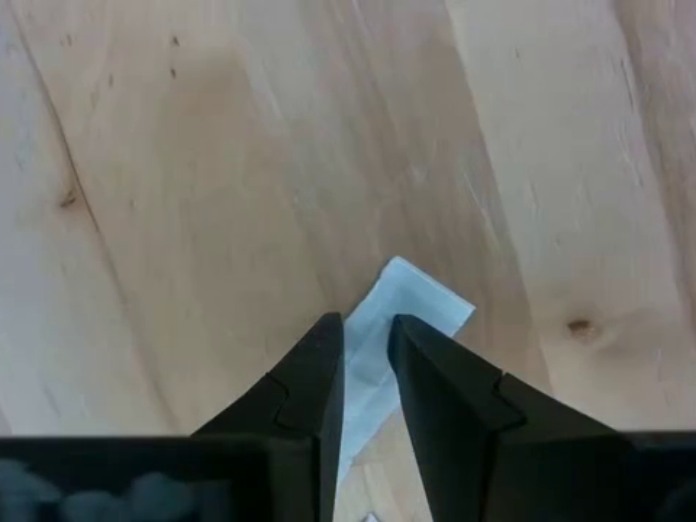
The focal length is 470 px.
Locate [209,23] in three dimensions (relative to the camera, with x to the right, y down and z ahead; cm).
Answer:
(-2.3, -4.0, 7.8)

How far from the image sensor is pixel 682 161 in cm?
8.2

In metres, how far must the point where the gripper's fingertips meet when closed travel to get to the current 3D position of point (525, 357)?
0.03

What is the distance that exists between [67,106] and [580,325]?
4.01 inches

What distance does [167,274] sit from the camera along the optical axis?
81 millimetres

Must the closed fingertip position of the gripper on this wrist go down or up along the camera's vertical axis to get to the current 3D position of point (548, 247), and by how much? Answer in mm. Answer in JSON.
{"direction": "up", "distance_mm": 21}

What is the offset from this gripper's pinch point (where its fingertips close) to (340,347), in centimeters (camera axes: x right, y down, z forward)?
(-1.0, -0.3, -2.2)

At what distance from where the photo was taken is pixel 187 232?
8.5 centimetres

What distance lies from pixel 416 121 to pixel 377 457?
0.217ft

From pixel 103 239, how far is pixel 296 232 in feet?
0.12

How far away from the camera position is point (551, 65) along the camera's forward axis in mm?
79

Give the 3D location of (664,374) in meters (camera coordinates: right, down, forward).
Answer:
(0.061, 0.022, 0.092)

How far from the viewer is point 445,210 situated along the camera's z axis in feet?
0.28

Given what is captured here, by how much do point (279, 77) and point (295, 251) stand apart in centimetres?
3.0

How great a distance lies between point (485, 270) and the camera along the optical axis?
87 mm

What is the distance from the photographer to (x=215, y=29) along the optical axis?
7.8 cm

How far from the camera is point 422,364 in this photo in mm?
85

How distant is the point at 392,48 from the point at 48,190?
0.218 feet

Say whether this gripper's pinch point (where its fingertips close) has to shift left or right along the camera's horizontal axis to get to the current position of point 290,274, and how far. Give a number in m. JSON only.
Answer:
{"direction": "left", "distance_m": 0.019}

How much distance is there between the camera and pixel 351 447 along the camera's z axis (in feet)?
0.31

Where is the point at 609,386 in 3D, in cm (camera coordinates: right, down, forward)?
(5.1, 2.5, 9.3)

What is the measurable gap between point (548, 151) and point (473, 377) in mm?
41
